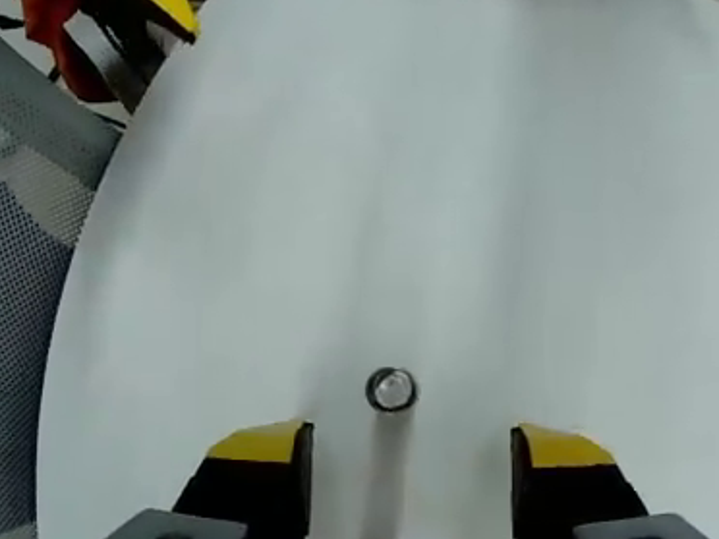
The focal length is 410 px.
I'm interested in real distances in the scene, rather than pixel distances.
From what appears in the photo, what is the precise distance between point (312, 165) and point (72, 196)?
0.178 m

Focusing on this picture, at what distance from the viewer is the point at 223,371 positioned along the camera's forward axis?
185 millimetres

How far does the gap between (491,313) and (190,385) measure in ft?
0.487

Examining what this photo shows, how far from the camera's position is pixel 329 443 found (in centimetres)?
16.9

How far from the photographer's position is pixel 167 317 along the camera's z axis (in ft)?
0.649

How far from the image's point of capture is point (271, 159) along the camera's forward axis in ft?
0.720

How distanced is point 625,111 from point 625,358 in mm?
155

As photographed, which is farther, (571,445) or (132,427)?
(132,427)

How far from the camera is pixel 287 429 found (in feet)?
0.353

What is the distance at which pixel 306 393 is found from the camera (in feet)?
0.583

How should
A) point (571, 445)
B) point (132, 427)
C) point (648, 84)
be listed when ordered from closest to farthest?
point (571, 445) < point (132, 427) < point (648, 84)

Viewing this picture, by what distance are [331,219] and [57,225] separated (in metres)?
0.199

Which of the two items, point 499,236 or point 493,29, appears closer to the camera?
point 499,236

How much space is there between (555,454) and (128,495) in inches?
8.12

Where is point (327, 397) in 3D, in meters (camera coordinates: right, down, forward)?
(-0.015, 0.057, 0.176)

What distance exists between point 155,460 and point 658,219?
11.64 inches

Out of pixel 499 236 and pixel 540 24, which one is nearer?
pixel 499 236

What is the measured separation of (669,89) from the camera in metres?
0.206

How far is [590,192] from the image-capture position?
0.190 meters

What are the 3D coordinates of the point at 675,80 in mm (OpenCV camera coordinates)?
(227, -138, 208)

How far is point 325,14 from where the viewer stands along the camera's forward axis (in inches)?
10.18

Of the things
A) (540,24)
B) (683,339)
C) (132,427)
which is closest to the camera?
(683,339)

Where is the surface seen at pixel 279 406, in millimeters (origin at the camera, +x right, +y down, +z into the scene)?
(-37, 62, 177)
